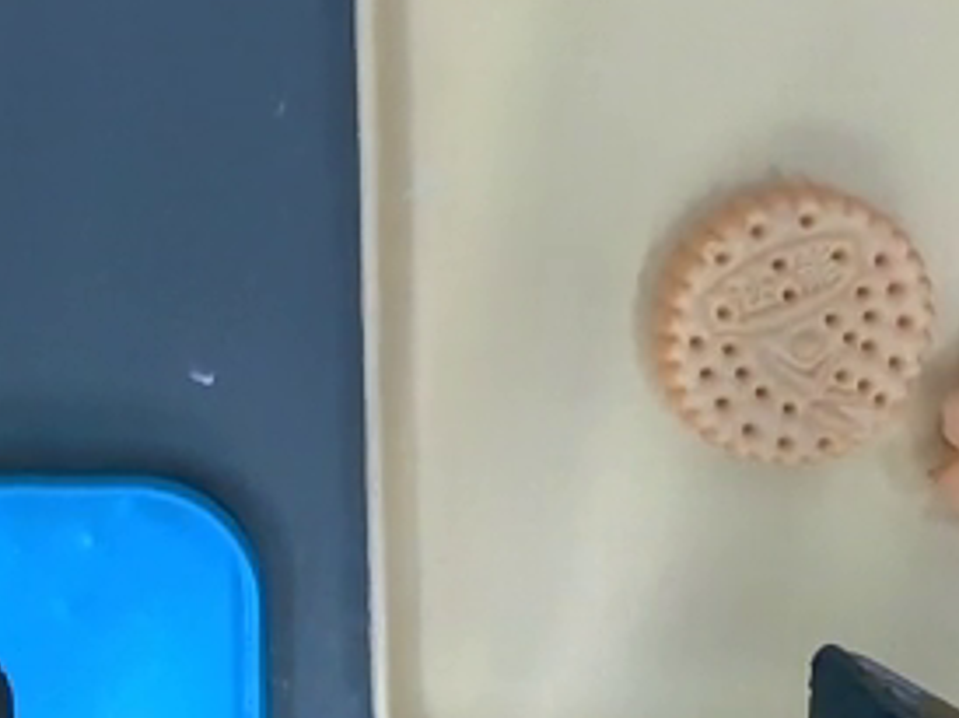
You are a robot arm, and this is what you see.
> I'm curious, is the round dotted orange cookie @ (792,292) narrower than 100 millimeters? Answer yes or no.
yes
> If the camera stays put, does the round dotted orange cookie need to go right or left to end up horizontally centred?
left
